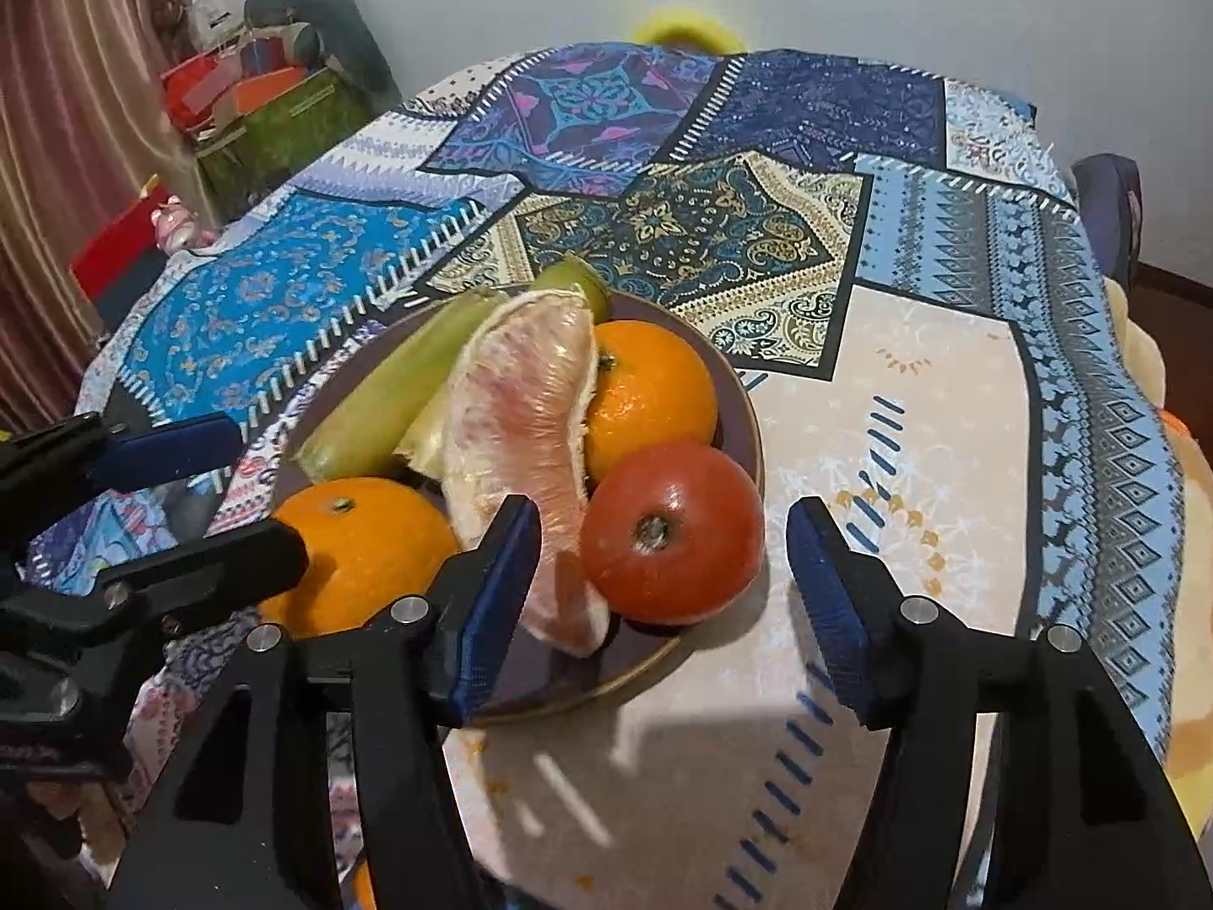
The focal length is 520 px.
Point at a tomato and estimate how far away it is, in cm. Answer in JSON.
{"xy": [676, 533], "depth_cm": 11.7}
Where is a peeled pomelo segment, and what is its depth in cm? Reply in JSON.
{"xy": [524, 414], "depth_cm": 14.7}
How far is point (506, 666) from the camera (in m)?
0.136
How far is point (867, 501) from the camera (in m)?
0.172
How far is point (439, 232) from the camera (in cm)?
31.1
